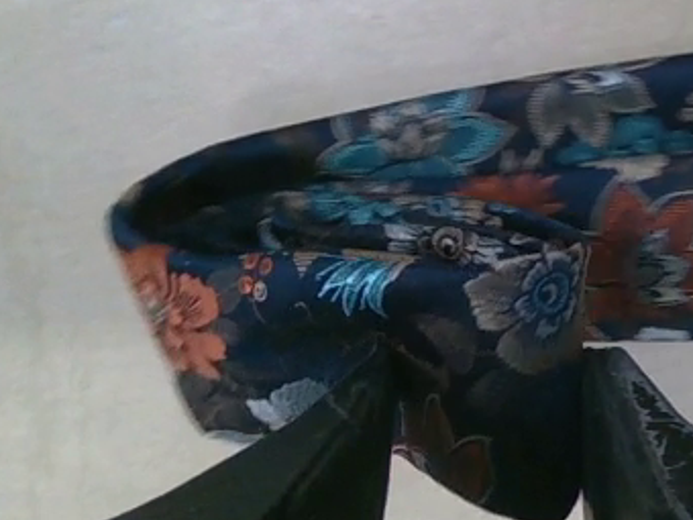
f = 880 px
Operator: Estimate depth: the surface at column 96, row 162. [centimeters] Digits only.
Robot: 21.3
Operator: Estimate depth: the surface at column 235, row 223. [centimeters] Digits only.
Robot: 17.7
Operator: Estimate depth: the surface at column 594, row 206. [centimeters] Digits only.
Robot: 16.2
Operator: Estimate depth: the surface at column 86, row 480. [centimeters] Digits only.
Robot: 25.0
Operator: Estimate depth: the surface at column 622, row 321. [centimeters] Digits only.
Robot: 16.9
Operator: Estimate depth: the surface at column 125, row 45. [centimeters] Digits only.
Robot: 20.0
